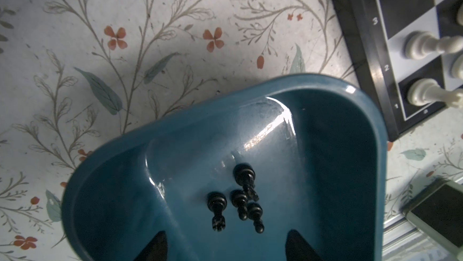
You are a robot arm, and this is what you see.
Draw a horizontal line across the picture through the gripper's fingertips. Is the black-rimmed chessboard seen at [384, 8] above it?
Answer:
yes
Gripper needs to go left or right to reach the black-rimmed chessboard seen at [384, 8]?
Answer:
right
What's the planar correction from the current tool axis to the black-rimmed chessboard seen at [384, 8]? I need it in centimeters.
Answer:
9.9 centimeters to the right, 10.5 centimeters up
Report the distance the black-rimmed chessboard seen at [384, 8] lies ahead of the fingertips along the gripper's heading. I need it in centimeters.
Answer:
6.9 centimeters
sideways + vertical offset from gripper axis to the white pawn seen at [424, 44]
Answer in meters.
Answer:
0.126 meters to the right, 0.087 meters up
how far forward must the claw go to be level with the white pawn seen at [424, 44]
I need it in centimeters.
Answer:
6.2 centimeters
